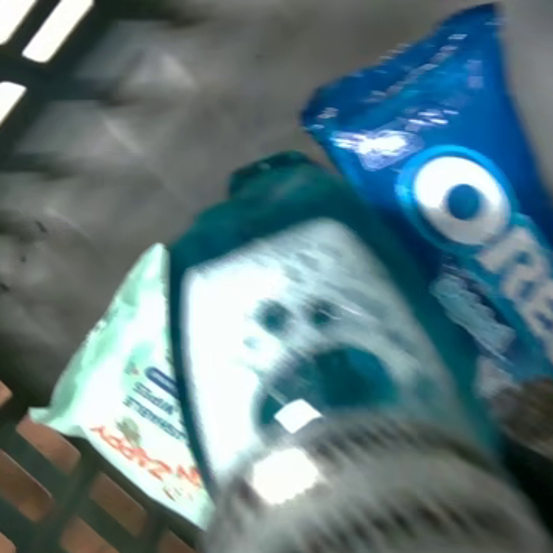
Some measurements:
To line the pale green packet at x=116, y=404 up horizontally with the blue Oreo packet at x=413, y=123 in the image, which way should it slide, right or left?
right
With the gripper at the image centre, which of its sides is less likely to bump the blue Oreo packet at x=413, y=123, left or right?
left
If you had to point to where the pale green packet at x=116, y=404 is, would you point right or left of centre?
left
